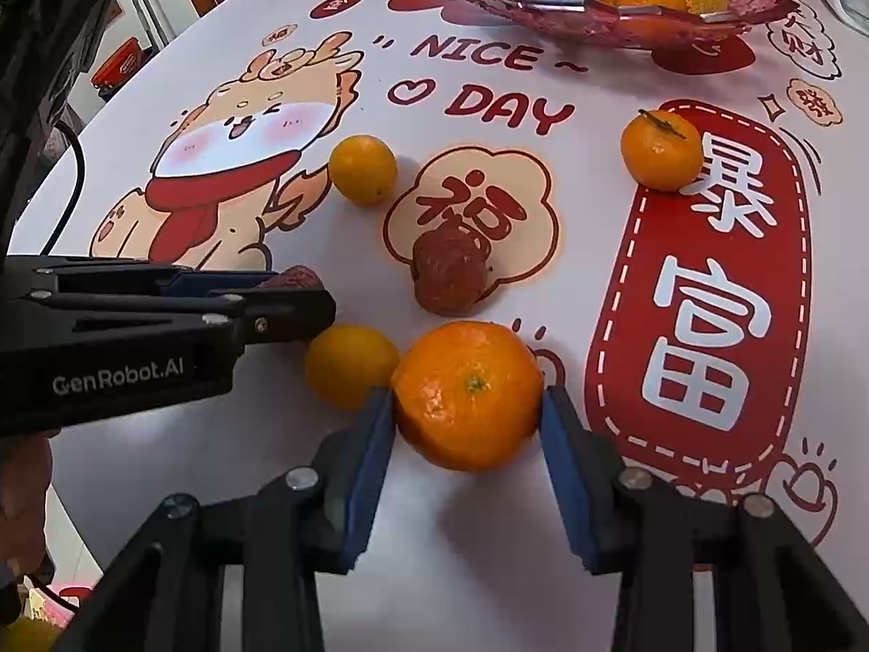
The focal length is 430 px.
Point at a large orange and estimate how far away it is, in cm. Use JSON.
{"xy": [467, 395], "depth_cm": 10.8}
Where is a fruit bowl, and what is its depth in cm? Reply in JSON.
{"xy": [613, 11], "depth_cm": 15.9}
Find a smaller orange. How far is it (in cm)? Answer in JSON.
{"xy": [350, 367], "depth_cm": 13.9}
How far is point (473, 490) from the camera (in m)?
0.137
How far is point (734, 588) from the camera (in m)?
0.051
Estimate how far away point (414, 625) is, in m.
0.114
